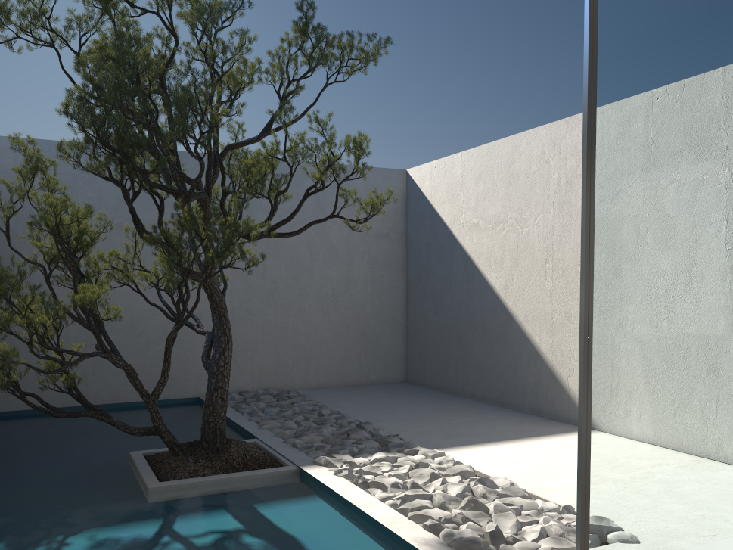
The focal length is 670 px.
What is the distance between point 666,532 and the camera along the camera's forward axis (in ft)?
8.26

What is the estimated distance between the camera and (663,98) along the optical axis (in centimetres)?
252

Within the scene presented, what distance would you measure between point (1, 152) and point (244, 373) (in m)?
3.38

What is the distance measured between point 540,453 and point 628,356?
2686mm

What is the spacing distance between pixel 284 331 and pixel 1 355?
185 inches

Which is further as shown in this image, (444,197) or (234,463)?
(444,197)

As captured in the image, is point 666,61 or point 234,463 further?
point 234,463

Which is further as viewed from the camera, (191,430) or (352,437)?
(191,430)

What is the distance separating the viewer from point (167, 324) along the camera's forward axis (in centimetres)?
741

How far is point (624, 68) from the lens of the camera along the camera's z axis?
7.99ft

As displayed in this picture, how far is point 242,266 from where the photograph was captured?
307 inches

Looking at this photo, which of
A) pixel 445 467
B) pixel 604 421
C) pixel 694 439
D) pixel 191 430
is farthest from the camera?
pixel 191 430

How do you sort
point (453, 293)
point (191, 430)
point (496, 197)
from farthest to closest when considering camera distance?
point (453, 293) > point (496, 197) > point (191, 430)

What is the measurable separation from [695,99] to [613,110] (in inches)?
16.7

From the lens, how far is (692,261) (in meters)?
2.59

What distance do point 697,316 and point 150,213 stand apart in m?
6.06

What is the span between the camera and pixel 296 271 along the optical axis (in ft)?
26.5

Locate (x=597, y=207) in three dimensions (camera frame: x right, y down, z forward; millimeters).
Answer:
(814, -235, 2377)

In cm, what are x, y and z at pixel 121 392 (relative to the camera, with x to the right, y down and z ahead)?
(-266, 127, 718)

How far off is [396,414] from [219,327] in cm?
239

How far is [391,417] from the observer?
6.31 meters

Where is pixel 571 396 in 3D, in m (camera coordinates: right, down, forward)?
(1.85, 1.10, 5.98)

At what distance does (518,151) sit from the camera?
6728 mm
